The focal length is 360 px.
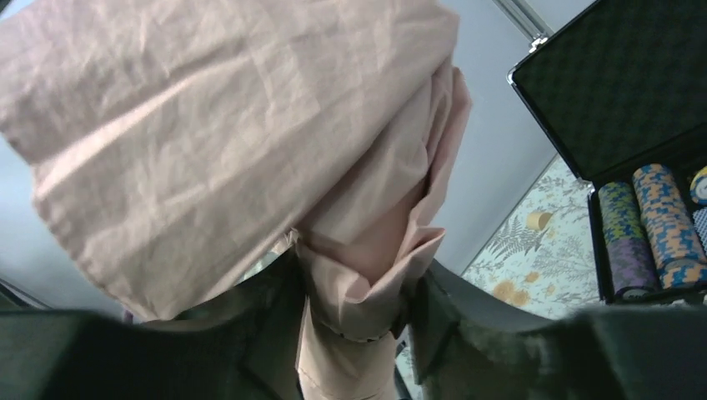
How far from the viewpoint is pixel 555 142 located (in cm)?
52.8

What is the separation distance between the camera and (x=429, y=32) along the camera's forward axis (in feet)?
0.331

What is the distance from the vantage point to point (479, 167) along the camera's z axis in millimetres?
768

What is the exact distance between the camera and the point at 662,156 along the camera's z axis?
0.446 meters

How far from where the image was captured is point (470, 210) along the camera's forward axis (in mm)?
779

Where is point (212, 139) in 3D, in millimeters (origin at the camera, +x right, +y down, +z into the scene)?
(-41, -18, 101)

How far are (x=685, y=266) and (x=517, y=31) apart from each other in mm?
581

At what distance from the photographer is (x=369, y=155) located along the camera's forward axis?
0.340ft

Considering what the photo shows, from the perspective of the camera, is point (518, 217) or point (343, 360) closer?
point (343, 360)

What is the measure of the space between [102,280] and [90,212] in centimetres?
2.0

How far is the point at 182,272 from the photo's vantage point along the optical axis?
0.103m

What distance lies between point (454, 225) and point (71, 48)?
0.743 meters

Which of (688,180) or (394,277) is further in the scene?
(688,180)

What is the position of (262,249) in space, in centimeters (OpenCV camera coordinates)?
(-2.7, 1.3, 10.2)

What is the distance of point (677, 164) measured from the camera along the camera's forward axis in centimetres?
43.2

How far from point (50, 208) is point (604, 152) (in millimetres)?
593

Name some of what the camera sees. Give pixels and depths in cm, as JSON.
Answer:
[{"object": "crumpled pale pink canopy", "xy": [233, 125], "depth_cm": 10.0}]

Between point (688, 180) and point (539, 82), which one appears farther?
point (539, 82)
